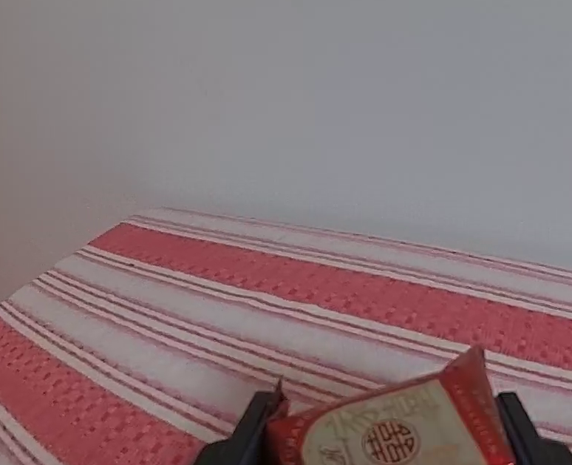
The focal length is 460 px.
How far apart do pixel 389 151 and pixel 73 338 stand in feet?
0.913

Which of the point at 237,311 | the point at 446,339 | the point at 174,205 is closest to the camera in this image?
the point at 446,339

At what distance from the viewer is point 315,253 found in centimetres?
35.6

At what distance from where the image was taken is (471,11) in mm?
282

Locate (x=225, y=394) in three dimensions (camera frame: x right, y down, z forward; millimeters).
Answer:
(-33, 82, 224)

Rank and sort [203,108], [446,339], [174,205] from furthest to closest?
[174,205], [203,108], [446,339]

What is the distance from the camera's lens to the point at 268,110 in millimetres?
407

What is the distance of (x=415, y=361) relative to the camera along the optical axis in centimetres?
22.8

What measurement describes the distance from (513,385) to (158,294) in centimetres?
24.5

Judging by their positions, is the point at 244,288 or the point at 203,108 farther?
the point at 203,108

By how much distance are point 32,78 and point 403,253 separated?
59.9 centimetres

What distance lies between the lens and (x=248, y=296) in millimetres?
308

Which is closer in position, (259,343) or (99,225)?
(259,343)

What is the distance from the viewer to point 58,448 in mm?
197

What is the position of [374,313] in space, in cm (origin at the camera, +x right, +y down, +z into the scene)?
(5.4, 5.0, 27.5)

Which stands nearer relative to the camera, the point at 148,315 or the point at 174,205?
the point at 148,315

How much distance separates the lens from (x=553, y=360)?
21.2cm

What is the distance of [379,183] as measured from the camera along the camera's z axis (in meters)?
0.378

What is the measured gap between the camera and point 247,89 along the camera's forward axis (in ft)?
1.342

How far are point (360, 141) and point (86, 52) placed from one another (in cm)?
37.6

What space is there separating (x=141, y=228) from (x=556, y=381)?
386mm

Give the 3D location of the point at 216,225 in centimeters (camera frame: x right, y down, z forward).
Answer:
(-6.6, -0.8, 42.8)

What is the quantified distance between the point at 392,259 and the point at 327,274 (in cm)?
5.2
